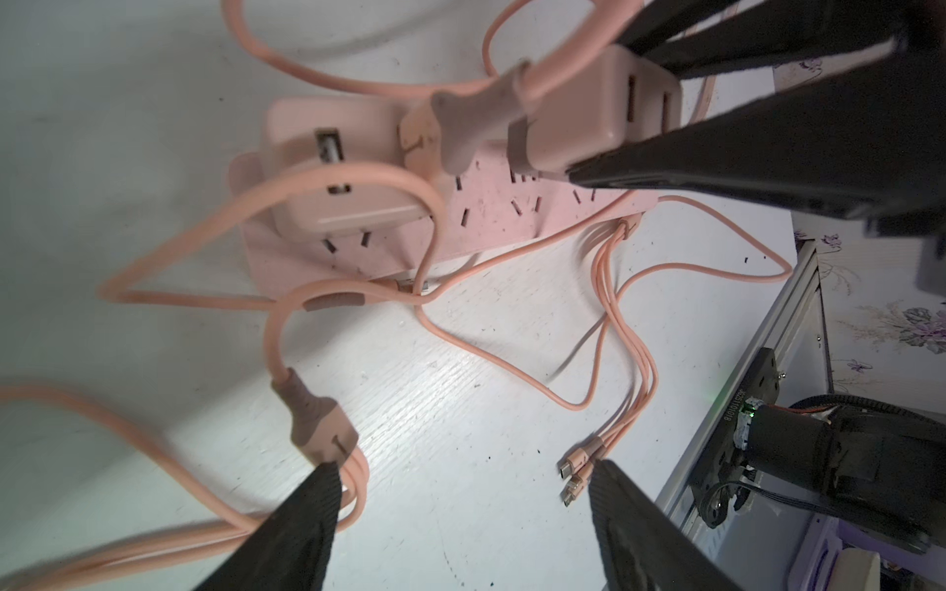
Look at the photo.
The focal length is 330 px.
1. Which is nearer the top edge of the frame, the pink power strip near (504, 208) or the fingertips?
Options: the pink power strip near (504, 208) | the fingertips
the pink power strip near (504, 208)
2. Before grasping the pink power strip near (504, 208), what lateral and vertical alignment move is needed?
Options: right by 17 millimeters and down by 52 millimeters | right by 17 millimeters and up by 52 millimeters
right by 17 millimeters and up by 52 millimeters
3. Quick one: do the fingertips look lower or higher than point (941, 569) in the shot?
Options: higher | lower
higher
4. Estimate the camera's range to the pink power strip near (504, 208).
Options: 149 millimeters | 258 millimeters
149 millimeters
